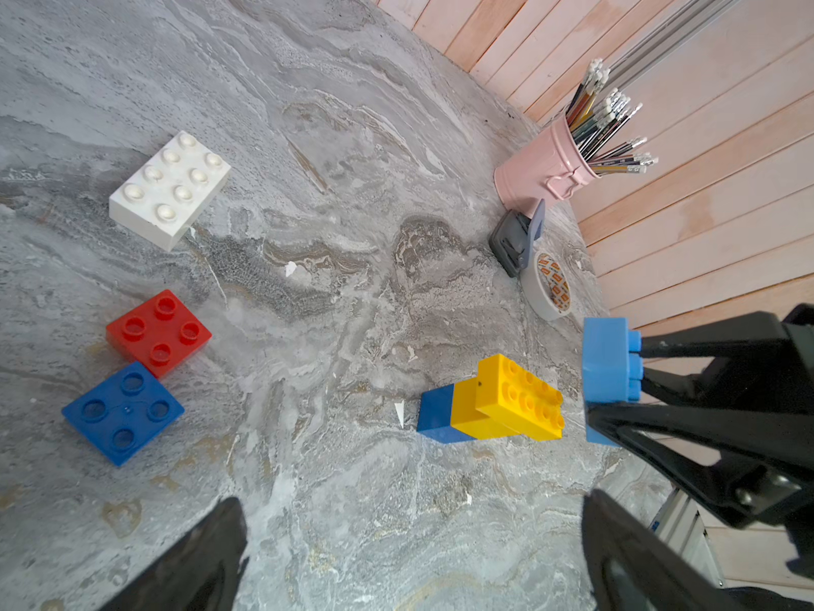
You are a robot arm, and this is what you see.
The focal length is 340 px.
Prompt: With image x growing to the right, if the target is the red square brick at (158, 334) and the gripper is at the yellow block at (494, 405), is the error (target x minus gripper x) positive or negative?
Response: Negative.

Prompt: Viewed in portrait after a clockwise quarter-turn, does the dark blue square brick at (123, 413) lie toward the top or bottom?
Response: Top.

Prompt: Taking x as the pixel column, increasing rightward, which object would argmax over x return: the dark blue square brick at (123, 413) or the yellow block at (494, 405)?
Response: The yellow block.

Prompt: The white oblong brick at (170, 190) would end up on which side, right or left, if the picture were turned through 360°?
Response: Left.

